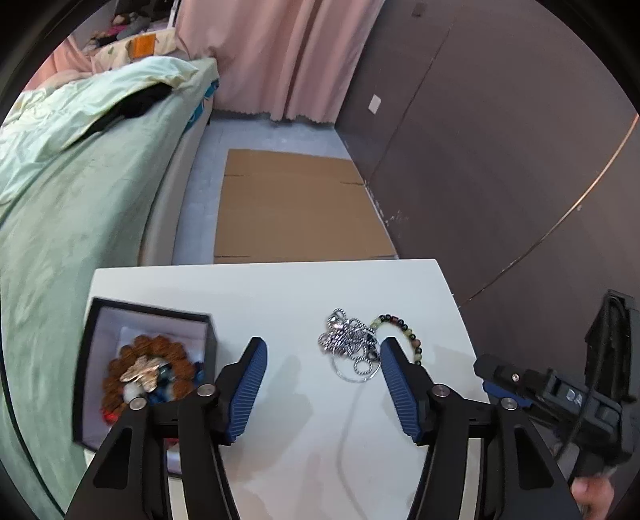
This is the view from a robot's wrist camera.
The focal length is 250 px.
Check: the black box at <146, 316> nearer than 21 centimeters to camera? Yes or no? Yes.
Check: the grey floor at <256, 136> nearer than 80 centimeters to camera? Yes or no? No.
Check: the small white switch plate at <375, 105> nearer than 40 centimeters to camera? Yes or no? No.
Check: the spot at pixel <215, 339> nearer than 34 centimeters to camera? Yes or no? Yes.
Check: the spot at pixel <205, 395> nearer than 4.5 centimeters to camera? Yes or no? No.
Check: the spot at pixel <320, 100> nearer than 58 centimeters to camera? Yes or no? No.
